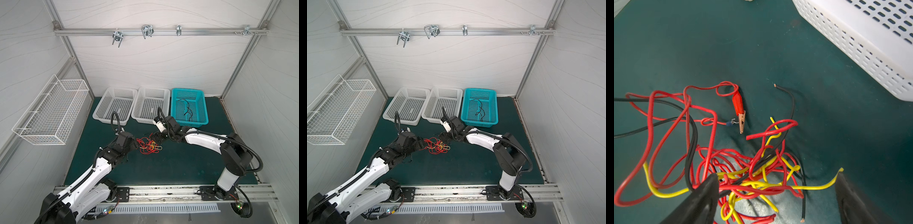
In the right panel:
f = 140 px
The distance between the lens and the alligator clip at <737, 104> is 21.1 centimetres.
The left/right gap between the gripper fingers and the alligator clip at <737, 104> measures 5.3 centimetres to the left.
